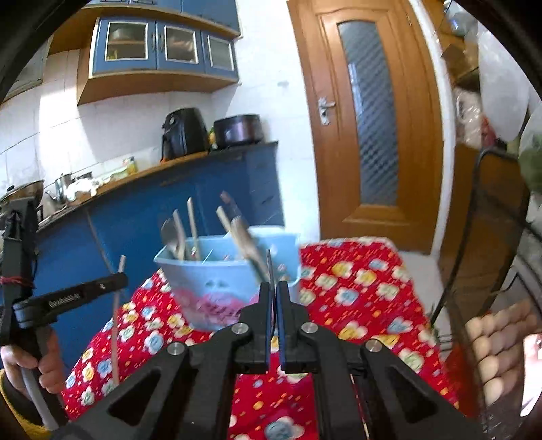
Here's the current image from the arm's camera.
quick q: the surface at (302, 187) under 3 metres from the cam?
Answer:
Yes
How far away does the surface at (397, 104) sit from the point where this was shot? (Unit: m) Use a full sentence.
Answer:
The surface at (397, 104) sits 0.884 metres from the camera.
does the camera sit more than 0.4 metres from the surface at (144, 91)
Answer:
Yes
